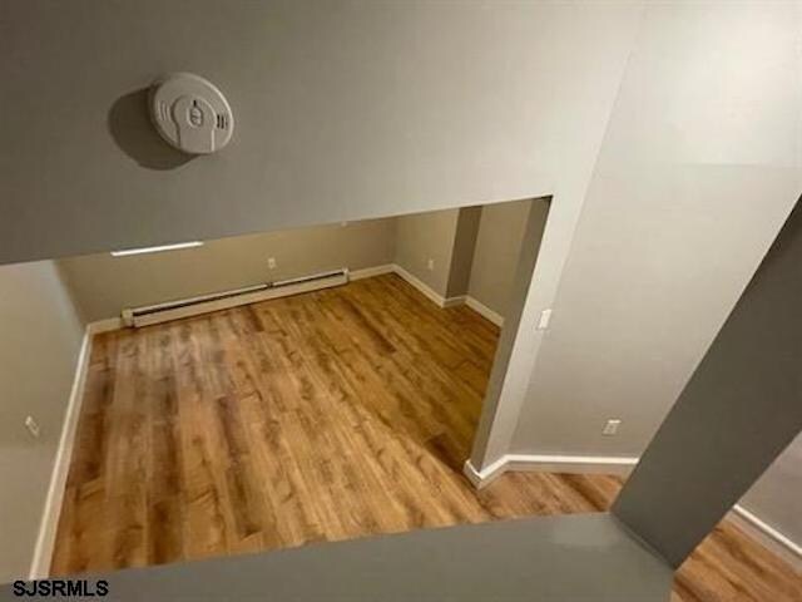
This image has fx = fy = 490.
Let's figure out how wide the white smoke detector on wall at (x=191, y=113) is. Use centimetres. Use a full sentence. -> The real-world width of the white smoke detector on wall at (x=191, y=113) is close to 13.5 centimetres.
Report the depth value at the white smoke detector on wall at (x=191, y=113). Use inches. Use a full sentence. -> The white smoke detector on wall at (x=191, y=113) sits 27.5 inches from the camera.
